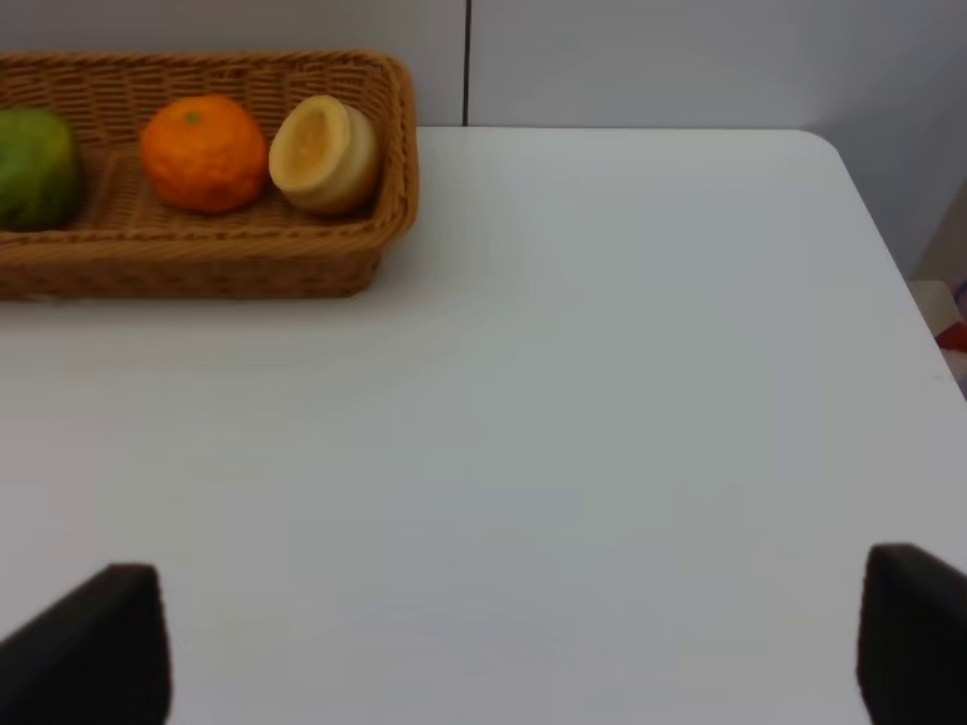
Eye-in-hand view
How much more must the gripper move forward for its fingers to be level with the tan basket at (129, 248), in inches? 14.5 inches
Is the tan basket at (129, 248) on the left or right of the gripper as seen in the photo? left
